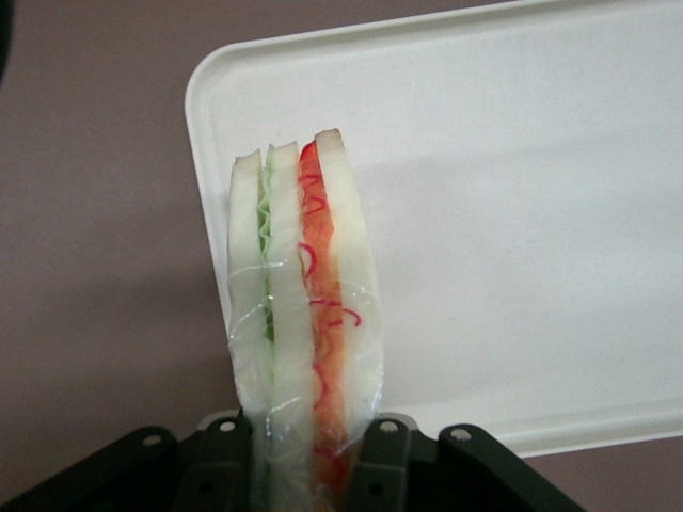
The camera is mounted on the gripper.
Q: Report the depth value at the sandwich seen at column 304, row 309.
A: 13.2 centimeters
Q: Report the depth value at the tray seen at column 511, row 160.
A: 24.5 centimeters
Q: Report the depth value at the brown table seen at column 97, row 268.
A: 25.3 centimeters
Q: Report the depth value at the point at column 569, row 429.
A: 26.8 centimeters
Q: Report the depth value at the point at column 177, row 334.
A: 25.9 centimeters
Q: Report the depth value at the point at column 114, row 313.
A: 25.7 centimeters
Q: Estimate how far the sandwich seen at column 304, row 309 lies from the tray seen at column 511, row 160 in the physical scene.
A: 17.6 centimeters
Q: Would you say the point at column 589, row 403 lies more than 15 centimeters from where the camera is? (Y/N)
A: Y
